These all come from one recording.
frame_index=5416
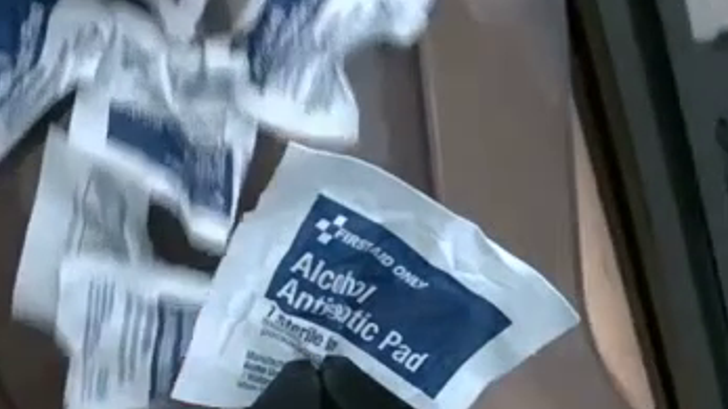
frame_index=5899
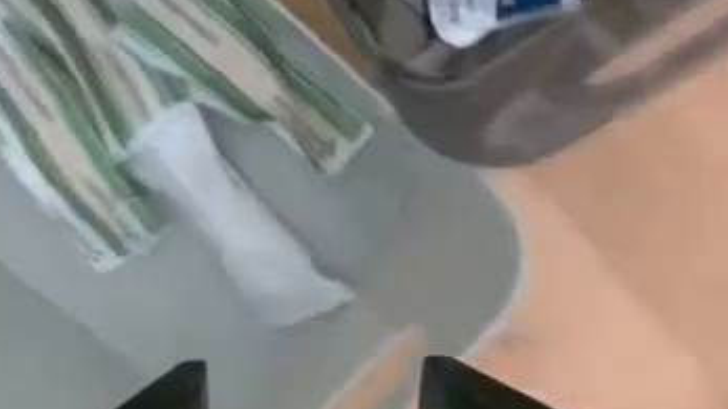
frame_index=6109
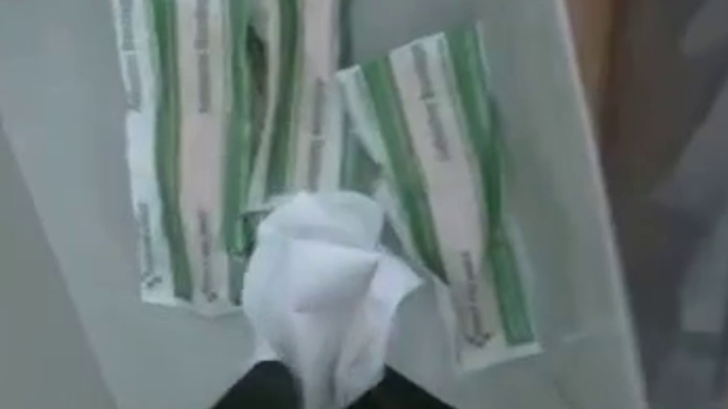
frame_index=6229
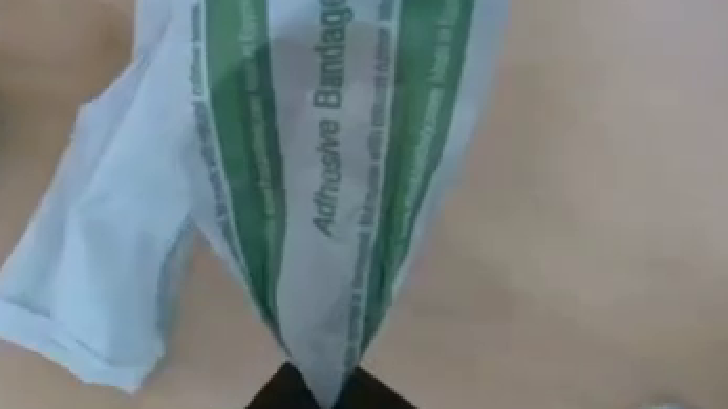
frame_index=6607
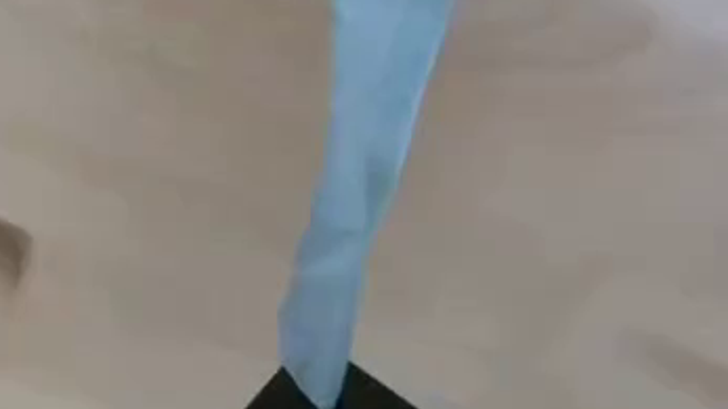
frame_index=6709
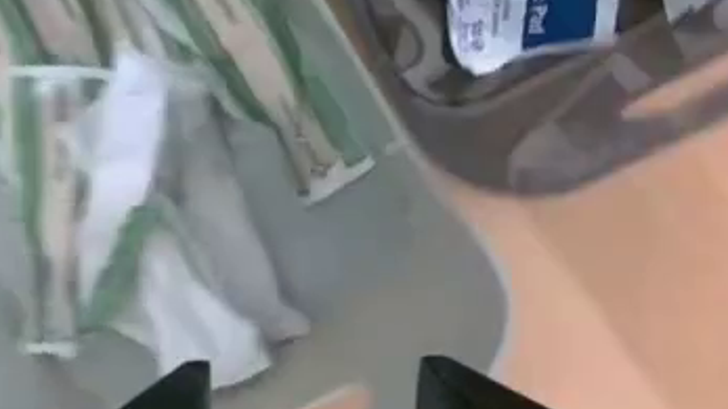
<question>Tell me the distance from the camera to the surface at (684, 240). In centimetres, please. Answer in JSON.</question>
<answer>{"value_cm": 21.8}</answer>
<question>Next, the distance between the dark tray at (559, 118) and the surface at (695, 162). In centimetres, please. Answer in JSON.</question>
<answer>{"value_cm": 4.2}</answer>
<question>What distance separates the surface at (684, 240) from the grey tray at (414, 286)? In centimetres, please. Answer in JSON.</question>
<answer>{"value_cm": 8.0}</answer>
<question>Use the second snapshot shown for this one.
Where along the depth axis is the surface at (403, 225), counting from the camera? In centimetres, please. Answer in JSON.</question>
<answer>{"value_cm": 22.4}</answer>
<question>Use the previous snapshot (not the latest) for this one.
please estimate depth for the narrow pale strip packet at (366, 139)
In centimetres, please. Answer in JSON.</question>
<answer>{"value_cm": 14.4}</answer>
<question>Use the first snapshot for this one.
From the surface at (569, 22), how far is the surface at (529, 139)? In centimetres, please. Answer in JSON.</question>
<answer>{"value_cm": 2.9}</answer>
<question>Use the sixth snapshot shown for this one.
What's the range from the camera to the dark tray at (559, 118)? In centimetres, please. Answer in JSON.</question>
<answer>{"value_cm": 20.8}</answer>
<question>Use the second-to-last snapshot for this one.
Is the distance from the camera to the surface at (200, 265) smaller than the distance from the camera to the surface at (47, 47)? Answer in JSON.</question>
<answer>{"value": false}</answer>
